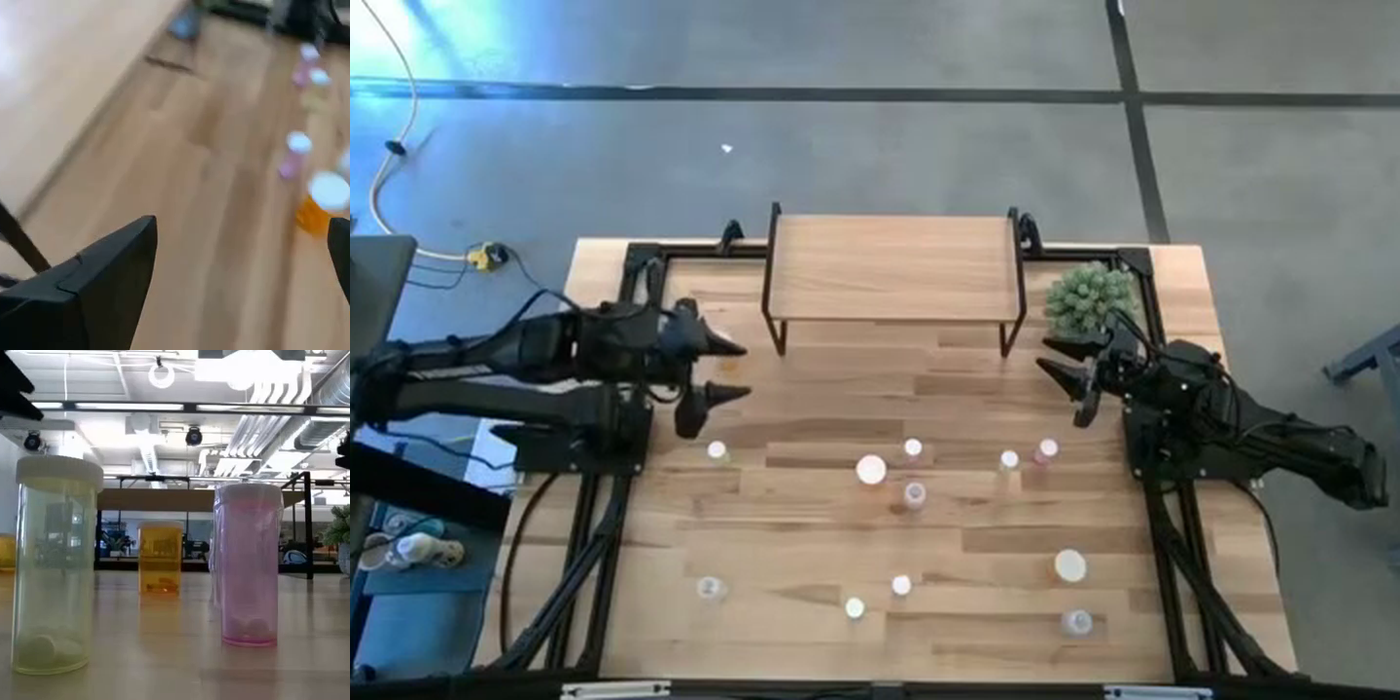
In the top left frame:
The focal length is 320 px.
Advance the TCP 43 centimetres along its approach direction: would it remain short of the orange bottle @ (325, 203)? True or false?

False.

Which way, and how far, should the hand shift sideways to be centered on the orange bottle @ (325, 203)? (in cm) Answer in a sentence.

With respect to the gripper tips, the lateral displacement of the orange bottle @ (325, 203) is 9.5 centimetres to the right.

